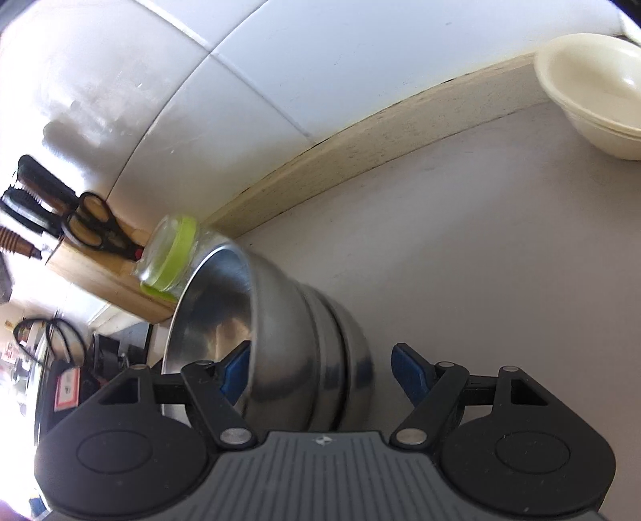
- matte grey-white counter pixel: (500, 249)
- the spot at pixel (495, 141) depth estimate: 17.9 cm
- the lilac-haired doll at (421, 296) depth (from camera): no lilac-haired doll visible
